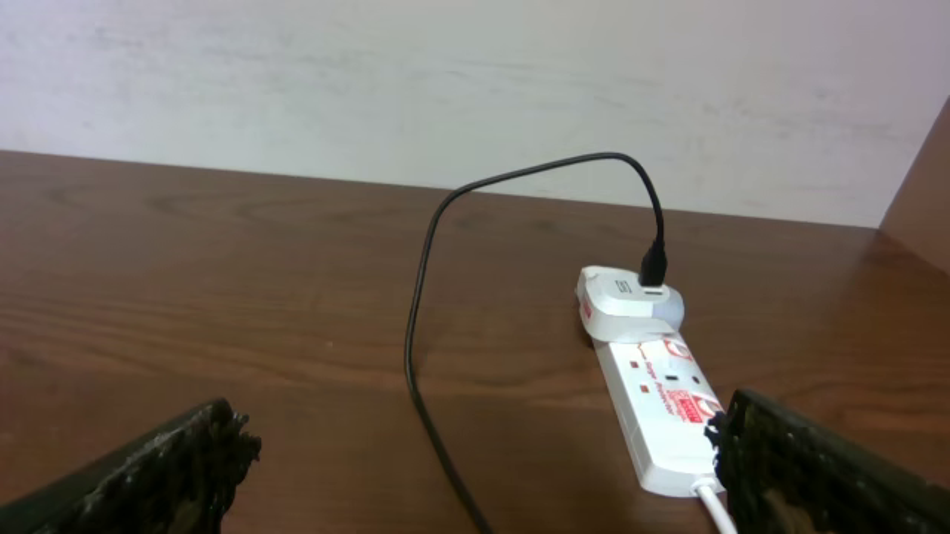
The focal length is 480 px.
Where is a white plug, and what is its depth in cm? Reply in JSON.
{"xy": [631, 313], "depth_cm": 33.8}
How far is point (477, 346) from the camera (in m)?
0.367
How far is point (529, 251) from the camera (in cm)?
49.9
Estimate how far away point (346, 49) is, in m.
0.538
